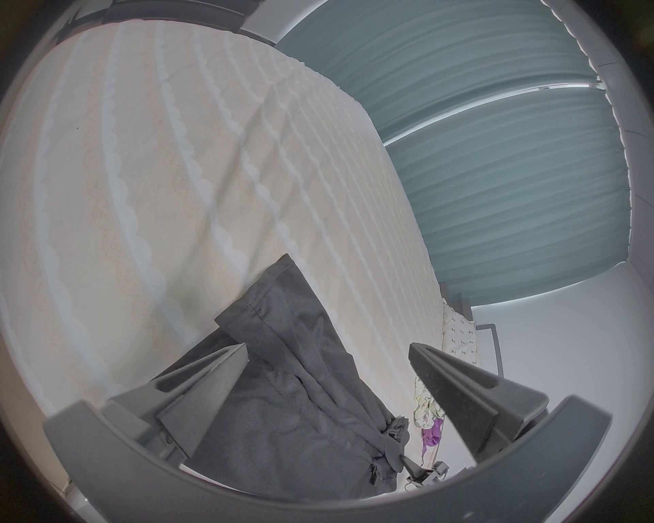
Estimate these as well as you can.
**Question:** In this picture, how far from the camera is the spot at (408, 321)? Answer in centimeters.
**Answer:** Roughly 53.3 cm.

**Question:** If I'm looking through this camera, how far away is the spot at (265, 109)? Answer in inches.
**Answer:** Somewhere near 9.4 in.

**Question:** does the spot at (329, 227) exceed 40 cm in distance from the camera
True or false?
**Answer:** false

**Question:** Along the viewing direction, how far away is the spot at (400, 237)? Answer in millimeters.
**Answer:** The camera is 655 mm from the spot at (400, 237).

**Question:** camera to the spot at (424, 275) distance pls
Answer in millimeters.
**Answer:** Approximately 891 mm.

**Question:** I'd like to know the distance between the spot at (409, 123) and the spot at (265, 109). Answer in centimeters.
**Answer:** The distance is about 136.1 cm.

